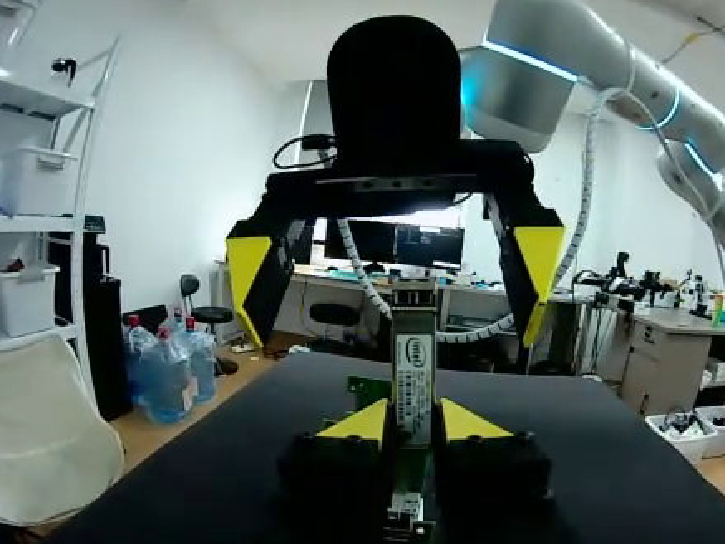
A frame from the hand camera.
Question: Distance of the slim optical module seen at column 413, row 372 from the lens?
Answer: 0.11 m.

Question: How far is the spot at column 335, row 242 to the slim optical module seen at column 413, row 372?
Answer: 2.95 m.

Question: How far are the spot at column 269, row 7 and the spot at column 160, row 463 from each other?
Answer: 2.66 m.

